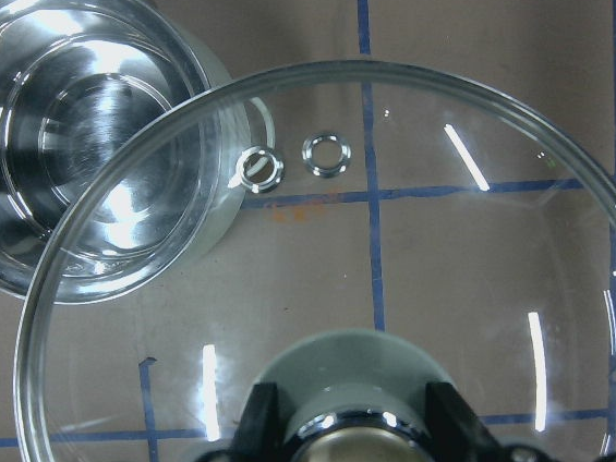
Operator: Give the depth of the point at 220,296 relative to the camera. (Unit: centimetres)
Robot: 51.2
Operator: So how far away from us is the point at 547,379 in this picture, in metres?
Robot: 0.505
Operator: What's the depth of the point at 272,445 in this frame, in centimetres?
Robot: 11.8
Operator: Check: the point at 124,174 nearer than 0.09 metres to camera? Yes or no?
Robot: no
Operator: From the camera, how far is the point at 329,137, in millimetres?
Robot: 485
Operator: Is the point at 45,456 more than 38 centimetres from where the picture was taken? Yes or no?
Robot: no
